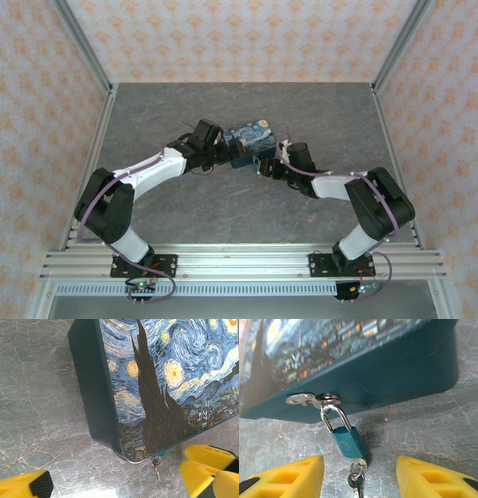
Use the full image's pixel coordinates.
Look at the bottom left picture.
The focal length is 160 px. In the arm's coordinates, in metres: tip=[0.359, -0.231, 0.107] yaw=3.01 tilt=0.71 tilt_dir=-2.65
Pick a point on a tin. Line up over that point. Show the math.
Tin: at (165, 381)
Spot straight below the gripper: (81, 447)
Gap right in the picture ≈ 0.046 m
Gap up in the picture ≈ 0.062 m
Picture right, in the arm's axes = (cos(yaw), sin(yaw)) = (cos(3.01), sin(3.01)) = (-0.991, 0.131)
Picture up, in the arm's axes = (-sin(yaw), cos(yaw)) = (-0.131, -0.991)
Move = gap right × picture right + gap up × picture up = 0.046 × (-0.991, 0.131) + 0.062 × (-0.131, -0.991) = (-0.054, -0.055) m
Target = tip + move = (0.359, -0.231) + (-0.054, -0.055) = (0.305, -0.286) m
Distance to move = √((-0.054)² + (-0.055)²) = 0.077 m
Already lined up (within 0.02 m)? 0.077 ≥ 0.02, so no
